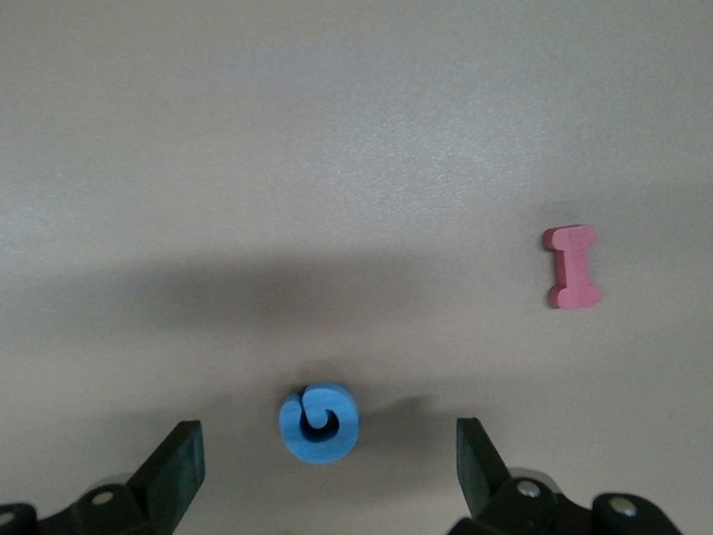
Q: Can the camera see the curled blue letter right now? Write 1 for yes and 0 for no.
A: 1
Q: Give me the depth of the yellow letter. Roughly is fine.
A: I don't see the yellow letter anywhere in the frame.
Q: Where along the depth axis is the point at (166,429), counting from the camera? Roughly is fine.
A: 7 inches
